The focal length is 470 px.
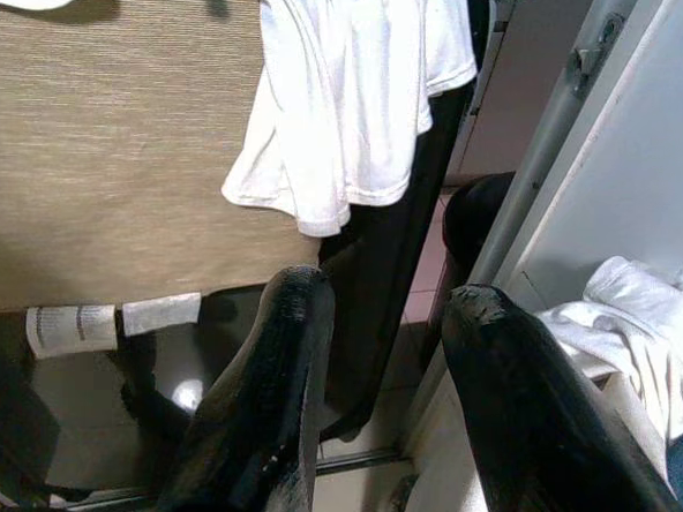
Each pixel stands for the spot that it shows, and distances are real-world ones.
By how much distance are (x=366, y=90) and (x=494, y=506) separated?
0.963 feet

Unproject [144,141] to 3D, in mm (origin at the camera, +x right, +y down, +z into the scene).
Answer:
(-140, -82, 336)

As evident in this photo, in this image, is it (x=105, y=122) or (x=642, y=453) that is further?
(x=105, y=122)

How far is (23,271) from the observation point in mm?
388

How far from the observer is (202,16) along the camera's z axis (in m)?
0.291

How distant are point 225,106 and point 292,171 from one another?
0.213 ft

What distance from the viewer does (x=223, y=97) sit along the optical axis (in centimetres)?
32.6

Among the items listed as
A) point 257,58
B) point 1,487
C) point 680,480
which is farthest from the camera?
point 1,487

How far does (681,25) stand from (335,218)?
257 millimetres

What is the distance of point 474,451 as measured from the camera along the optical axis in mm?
85

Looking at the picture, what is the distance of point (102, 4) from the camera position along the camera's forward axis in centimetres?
27.6

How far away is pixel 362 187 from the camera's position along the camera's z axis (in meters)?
0.363

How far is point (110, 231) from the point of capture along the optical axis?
38.0 centimetres

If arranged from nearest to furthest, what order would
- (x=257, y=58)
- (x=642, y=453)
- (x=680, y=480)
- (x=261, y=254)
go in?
(x=642, y=453)
(x=680, y=480)
(x=257, y=58)
(x=261, y=254)

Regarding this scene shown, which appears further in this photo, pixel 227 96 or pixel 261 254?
pixel 261 254

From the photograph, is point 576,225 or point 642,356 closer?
point 642,356

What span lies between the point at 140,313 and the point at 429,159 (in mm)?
309

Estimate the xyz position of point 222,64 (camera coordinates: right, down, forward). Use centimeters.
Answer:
(-7.9, -12.8, 31.2)

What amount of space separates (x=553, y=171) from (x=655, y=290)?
0.490 ft

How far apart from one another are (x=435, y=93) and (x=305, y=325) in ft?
1.090

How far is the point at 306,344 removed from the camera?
0.071m

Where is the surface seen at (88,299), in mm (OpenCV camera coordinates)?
(-226, 39, 421)

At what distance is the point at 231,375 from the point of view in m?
0.066
